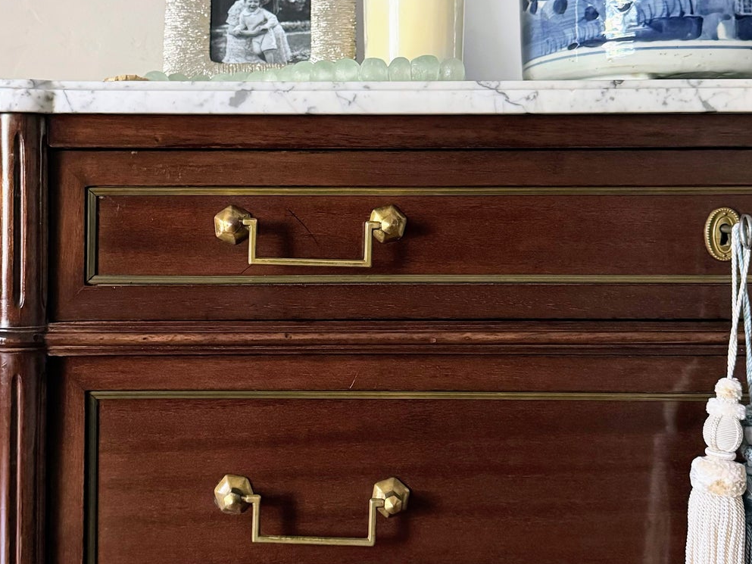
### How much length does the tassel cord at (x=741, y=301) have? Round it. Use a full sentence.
The longest measurement of the tassel cord at (x=741, y=301) is around 5 in.

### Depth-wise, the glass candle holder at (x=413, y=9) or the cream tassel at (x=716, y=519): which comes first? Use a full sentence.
Of the two, the glass candle holder at (x=413, y=9) and the cream tassel at (x=716, y=519), the one nearest the camera is the cream tassel.

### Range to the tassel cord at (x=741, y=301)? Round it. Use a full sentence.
The estimated depth of the tassel cord at (x=741, y=301) from the camera is 36 in.

